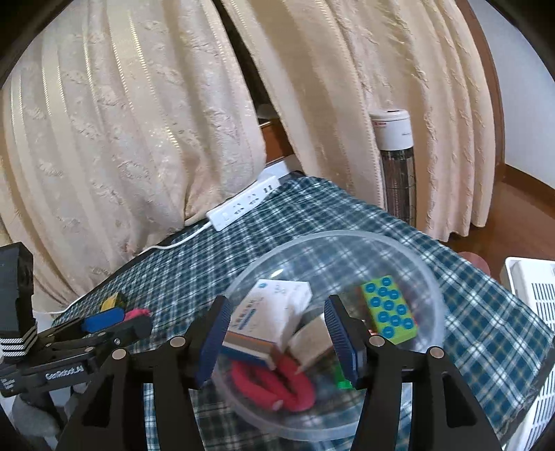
Depth reading at the white box located at [278, 305]? Use centimeters. Answer in JSON.
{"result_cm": 21}

If I'm looking through this camera, how far away is the spot at pixel [170, 76]? Use centimeters. Answer in JSON.
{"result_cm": 34}

camera to the spot at pixel [391, 281] distance pls
Use centimeters. Answer in JSON.
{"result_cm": 17}

